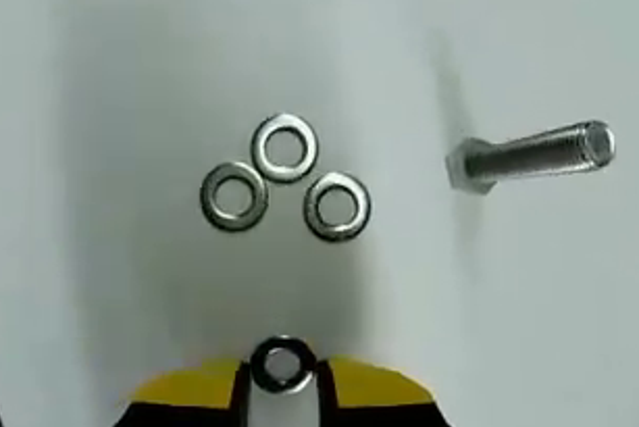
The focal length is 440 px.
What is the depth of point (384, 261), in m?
0.126
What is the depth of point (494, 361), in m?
0.123
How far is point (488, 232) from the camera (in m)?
0.126
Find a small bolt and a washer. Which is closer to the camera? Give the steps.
Small bolt: pixel (579, 148), depth ≈ 7.0 cm
Washer: pixel (284, 123), depth ≈ 12.8 cm
Depths: 7.0 < 12.8
Closer: small bolt
